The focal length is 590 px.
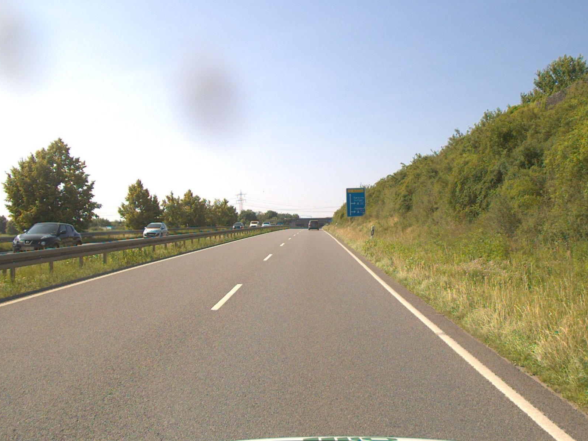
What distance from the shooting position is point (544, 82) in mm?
41530

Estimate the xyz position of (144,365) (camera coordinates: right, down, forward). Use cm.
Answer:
(-157, 145, 633)

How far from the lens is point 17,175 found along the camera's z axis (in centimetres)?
4721

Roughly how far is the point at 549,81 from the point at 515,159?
77.0ft

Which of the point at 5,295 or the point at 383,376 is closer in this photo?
the point at 383,376

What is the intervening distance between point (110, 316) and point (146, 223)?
70.0 m

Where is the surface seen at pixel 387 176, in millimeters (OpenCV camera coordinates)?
(10283, -4631, 64539)

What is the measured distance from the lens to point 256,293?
40.3ft

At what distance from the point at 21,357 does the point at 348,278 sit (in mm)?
10144

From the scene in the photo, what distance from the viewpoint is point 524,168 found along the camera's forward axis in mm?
21023

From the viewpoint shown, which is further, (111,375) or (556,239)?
(556,239)

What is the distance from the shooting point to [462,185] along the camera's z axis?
25407 mm

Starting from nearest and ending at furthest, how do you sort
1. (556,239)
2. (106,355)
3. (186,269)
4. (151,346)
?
1. (106,355)
2. (151,346)
3. (556,239)
4. (186,269)

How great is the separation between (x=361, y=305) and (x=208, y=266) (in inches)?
357

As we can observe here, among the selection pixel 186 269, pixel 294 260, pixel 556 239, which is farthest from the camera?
pixel 294 260

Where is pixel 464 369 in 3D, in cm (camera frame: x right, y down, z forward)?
(177, 148, 610)

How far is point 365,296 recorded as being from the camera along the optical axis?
39.6ft

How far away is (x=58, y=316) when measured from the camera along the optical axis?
9.39 meters

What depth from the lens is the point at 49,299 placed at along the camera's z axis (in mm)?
11476

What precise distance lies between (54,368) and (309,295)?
6.47 metres

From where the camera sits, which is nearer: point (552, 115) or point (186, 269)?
point (186, 269)

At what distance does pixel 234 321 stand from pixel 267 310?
1102 millimetres

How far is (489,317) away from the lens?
817 cm
